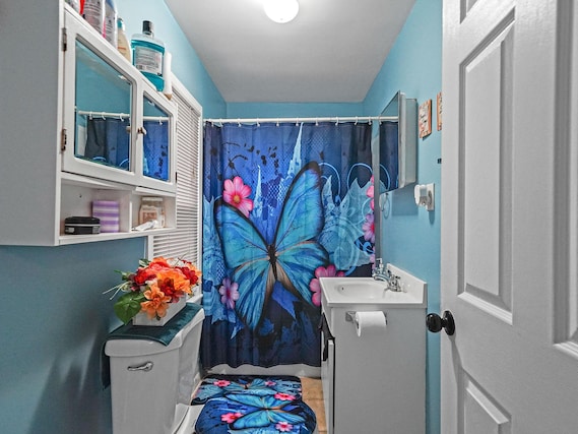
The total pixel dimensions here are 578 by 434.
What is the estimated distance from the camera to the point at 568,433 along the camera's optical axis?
1.80 feet

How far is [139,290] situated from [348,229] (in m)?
1.65

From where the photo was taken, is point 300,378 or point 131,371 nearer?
point 131,371

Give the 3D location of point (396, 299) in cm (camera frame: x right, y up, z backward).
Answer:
(61, -46, -204)

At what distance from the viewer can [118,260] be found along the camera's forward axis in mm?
1591

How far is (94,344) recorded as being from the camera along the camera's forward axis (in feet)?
4.67

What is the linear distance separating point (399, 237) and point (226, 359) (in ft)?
5.28

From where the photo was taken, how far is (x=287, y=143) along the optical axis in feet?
9.11

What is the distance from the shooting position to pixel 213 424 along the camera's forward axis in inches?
74.4

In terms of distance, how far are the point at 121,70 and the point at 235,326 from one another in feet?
6.82

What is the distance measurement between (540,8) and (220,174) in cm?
237

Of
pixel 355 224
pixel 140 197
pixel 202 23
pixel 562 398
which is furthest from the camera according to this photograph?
pixel 355 224

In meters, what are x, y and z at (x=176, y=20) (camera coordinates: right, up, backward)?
(-0.69, 1.21, -2.24)

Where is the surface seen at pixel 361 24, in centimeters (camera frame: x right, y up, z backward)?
(46, 121, -229)

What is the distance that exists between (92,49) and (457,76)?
103 centimetres

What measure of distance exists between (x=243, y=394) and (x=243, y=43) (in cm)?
236

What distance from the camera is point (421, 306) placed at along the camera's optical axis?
1910 millimetres

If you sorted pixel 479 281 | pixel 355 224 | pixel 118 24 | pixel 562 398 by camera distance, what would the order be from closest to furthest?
pixel 562 398 < pixel 479 281 < pixel 118 24 < pixel 355 224

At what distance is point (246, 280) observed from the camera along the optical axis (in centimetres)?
276

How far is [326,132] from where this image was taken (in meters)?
2.76

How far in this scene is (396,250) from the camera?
243 centimetres

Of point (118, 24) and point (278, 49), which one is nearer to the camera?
point (118, 24)

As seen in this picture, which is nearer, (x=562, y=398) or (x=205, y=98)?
(x=562, y=398)
